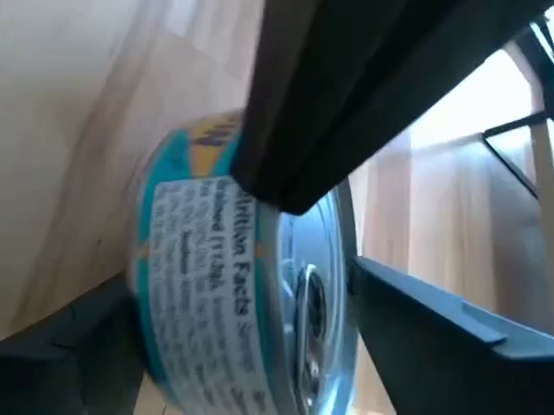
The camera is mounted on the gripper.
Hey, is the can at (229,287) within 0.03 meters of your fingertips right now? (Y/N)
N
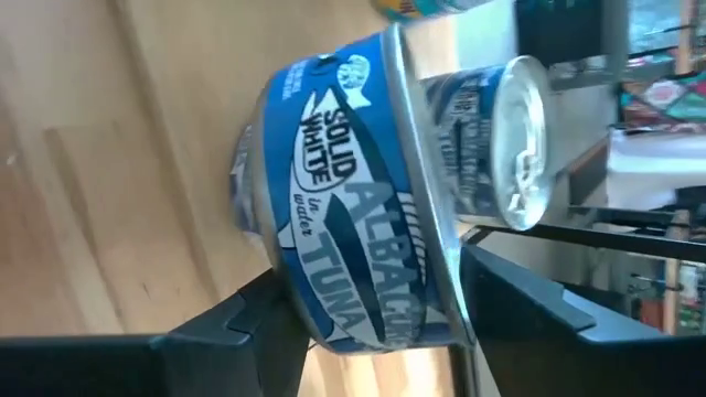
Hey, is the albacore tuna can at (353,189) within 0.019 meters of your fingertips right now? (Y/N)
N
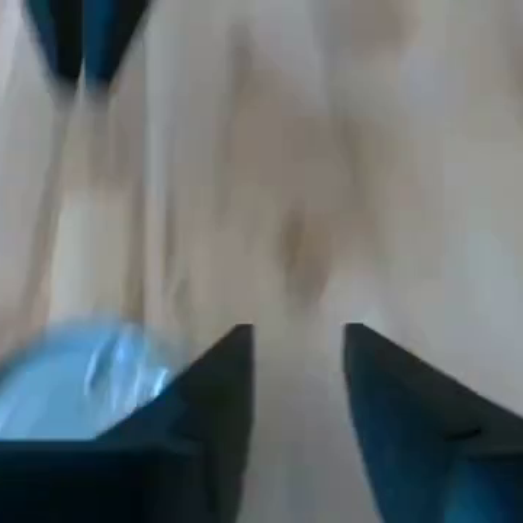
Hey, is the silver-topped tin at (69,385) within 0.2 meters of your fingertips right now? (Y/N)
Y
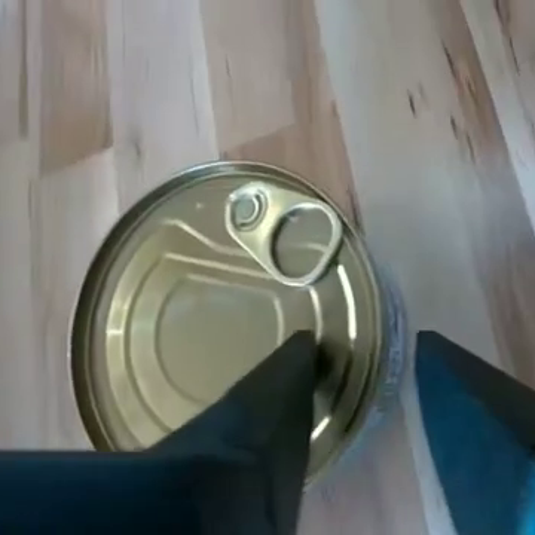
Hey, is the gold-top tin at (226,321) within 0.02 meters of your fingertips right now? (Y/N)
N
